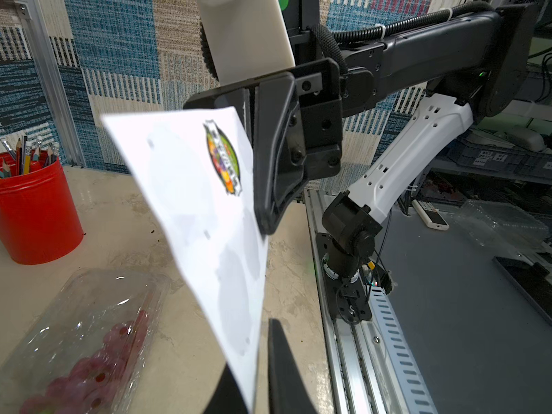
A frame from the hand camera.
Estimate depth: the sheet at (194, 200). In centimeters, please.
5.2 cm, roughly.
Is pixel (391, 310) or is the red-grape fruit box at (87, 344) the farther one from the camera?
The farther one is pixel (391, 310).
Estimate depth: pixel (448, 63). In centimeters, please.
Its depth is about 28.2 cm.
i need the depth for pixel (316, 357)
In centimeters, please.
34.2 cm, roughly.
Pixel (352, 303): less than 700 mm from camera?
yep
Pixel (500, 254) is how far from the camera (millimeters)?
607 mm from the camera.
